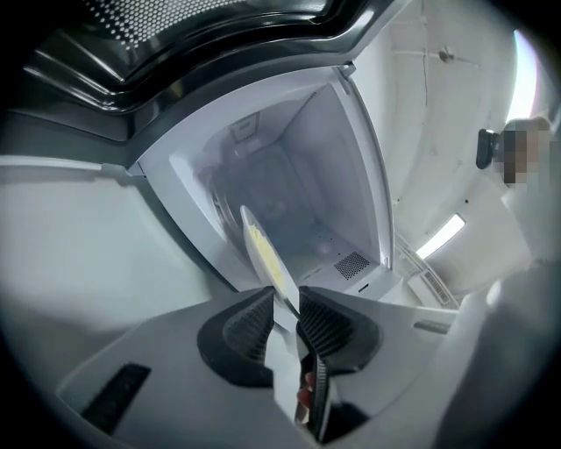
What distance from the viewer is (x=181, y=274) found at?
0.10 metres

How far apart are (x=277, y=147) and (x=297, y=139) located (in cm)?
10.0

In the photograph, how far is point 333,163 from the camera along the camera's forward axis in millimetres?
192

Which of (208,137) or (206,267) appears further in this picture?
(206,267)

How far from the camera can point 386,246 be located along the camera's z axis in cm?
18.9

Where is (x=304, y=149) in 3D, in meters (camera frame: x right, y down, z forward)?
(0.050, -0.162, 0.260)

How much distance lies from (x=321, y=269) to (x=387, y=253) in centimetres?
13.2

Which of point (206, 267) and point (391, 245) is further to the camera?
point (391, 245)

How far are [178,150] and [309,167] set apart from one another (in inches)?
11.12

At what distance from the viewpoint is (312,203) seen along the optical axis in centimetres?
39.8

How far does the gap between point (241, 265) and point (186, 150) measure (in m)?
0.13

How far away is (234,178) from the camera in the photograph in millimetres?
344

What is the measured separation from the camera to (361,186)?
0.511 feet

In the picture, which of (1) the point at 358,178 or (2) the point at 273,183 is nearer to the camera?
(1) the point at 358,178

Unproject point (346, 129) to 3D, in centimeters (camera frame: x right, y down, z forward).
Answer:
(7.4, -10.8, 12.2)

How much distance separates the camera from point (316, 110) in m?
0.14

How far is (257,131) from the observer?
25.1 cm
